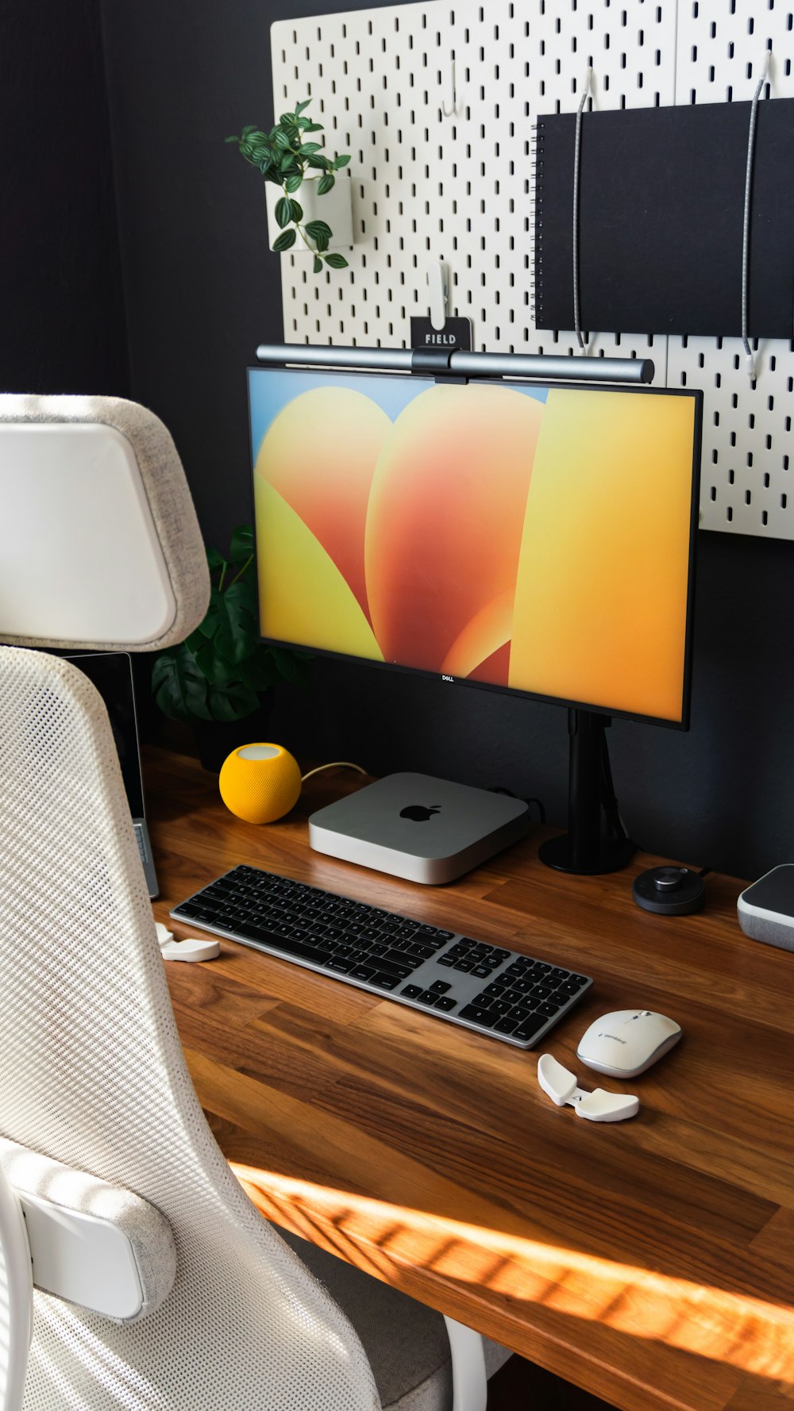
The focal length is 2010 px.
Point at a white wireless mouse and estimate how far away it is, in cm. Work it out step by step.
Position in the image: (627, 1042)
Opposite edges: (576, 1055), (680, 1028)
Size in the image = √((680 - 576)² + (1055 - 1028)²) = 107 px
Real size ≈ 9.4 cm
Distance from the camera = focal length × real size / size in the image = 2010 × 9.4 / 107 = 176.6 cm
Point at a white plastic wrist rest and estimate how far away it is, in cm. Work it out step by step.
Position in the image: (581, 1097)
Opposite edges: (538, 1073), (632, 1116)
Size in the image = √((632 - 538)² + (1116 - 1073)²) = 103 px
Real size ≈ 8.9 cm
Distance from the camera = focal length × real size / size in the image = 2010 × 8.9 / 103 = 173.7 cm
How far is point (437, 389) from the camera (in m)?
2.072
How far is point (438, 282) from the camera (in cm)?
225.5
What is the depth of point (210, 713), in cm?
238.0
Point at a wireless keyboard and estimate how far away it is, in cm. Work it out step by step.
Position in the image: (389, 954)
Opposite edges: (188, 897), (567, 1010)
Size in the image = √((567 - 188)² + (1010 - 897)²) = 395 px
Real size ≈ 38.4 cm
Distance from the camera = focal length × real size / size in the image = 2010 × 38.4 / 395 = 195.4 cm
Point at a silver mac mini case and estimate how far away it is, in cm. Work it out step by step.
Position in the image: (417, 827)
Opposite edges: (310, 830), (527, 824)
Size in the image = √((527 - 310)² + (830 - 824)²) = 217 px
Real size ≈ 23.6 cm
Distance from the camera = focal length × real size / size in the image = 2010 × 23.6 / 217 = 218.6 cm
